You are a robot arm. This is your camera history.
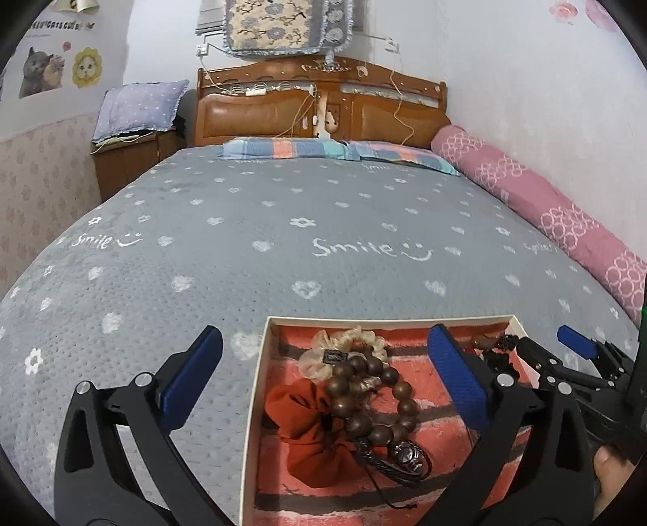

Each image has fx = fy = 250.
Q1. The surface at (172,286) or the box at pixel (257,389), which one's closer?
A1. I'd say the box at pixel (257,389).

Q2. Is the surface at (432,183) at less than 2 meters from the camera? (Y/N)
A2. Y

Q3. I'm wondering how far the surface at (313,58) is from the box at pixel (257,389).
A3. Just about 1.799 meters.

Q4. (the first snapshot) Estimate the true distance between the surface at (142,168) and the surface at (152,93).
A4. Looks like 0.509 meters.

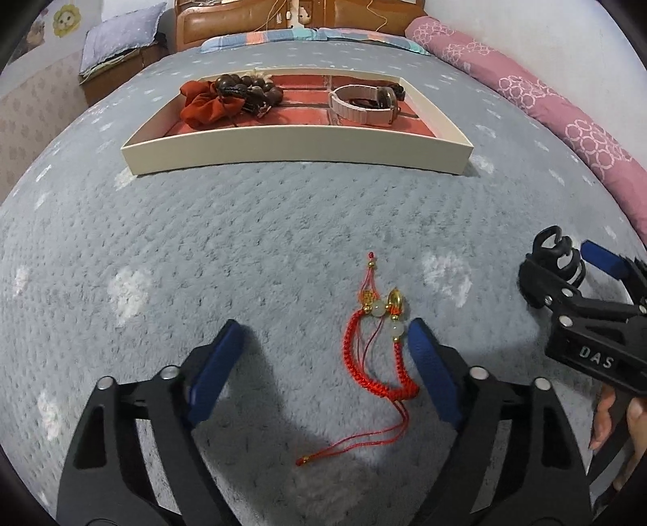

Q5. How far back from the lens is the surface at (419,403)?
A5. 0.097 meters or so.

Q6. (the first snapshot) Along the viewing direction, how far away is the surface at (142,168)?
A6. Looks like 1.154 meters.

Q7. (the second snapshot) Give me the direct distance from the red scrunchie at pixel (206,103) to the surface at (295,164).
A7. Roughly 0.145 meters.

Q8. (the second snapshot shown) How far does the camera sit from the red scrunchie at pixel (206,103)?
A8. The camera is 0.216 meters from the red scrunchie at pixel (206,103).

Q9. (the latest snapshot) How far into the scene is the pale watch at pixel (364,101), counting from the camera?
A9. Estimated at 0.266 meters.

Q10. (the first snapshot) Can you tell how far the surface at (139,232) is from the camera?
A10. It's 0.438 meters away.

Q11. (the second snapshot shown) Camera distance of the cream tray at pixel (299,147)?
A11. I'd estimate 0.186 meters.

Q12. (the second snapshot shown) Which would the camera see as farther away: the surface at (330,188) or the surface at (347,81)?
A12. The surface at (347,81) sits farther back.

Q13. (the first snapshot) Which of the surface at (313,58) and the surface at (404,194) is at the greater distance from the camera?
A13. The surface at (313,58) is the farther one.

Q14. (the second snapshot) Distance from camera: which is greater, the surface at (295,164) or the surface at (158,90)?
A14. The surface at (158,90), by depth.

